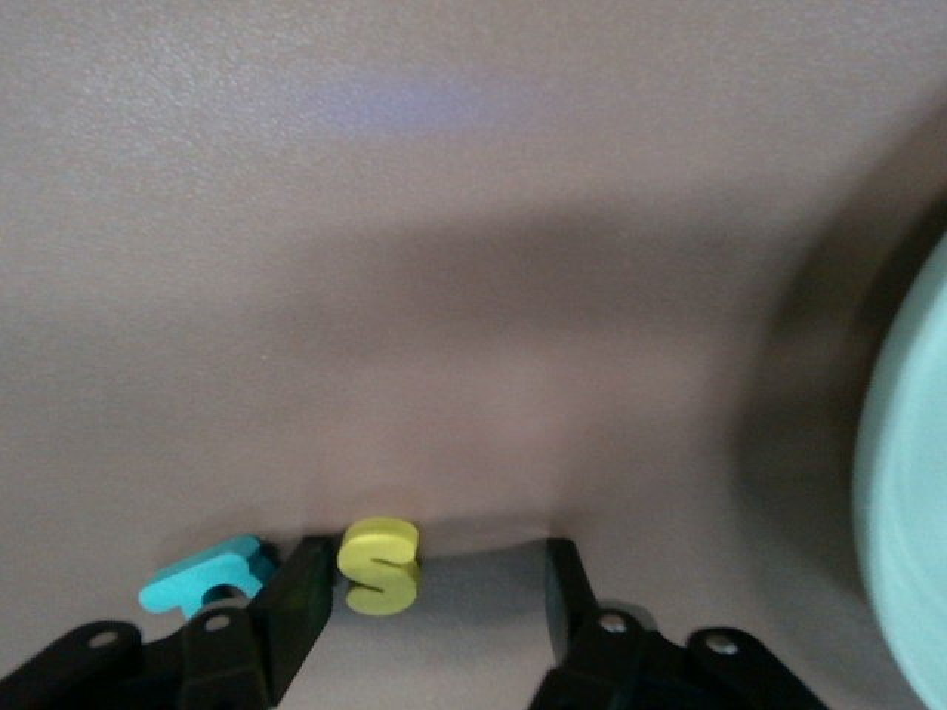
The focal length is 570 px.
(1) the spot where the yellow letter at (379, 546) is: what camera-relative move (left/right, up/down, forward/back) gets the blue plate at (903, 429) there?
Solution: Left: 0.109 m; down: 0.033 m; forward: 0.030 m
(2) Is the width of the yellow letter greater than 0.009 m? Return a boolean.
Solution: True
